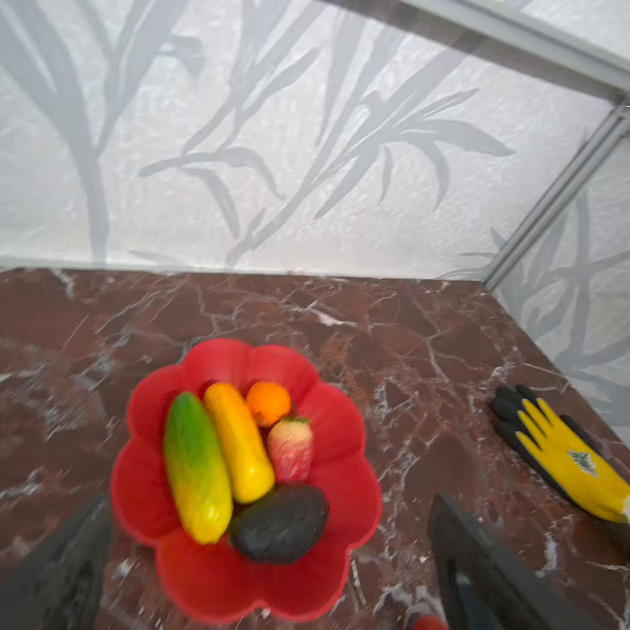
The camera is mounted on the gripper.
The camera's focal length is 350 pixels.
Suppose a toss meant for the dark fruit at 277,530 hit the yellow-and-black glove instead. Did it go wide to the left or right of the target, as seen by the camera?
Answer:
Right.
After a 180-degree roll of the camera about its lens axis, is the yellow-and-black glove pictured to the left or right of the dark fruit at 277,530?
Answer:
Left.
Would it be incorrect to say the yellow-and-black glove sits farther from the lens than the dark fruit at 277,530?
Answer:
No.
